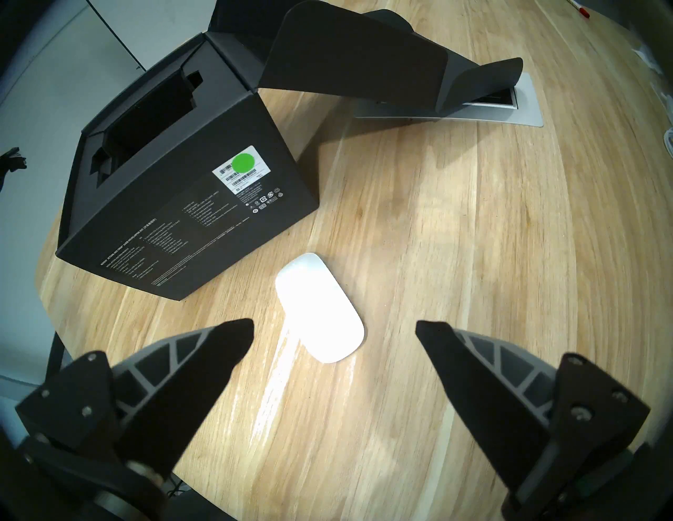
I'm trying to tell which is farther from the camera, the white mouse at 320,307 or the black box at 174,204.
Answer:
The white mouse
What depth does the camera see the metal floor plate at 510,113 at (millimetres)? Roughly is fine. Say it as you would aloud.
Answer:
Two hundred eighty-three millimetres
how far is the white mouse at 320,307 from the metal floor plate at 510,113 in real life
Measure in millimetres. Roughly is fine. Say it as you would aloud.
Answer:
Three hundred thirty-one millimetres
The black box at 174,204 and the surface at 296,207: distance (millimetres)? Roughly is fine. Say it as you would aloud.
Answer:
One hundred twenty millimetres
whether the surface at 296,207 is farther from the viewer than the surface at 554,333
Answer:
Yes
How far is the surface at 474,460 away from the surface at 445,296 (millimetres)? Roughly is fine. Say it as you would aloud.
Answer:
One hundred forty millimetres
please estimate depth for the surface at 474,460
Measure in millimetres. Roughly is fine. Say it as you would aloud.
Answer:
One hundred seventy-two millimetres
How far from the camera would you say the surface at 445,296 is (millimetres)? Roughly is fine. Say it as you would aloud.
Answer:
Two hundred twenty-eight millimetres
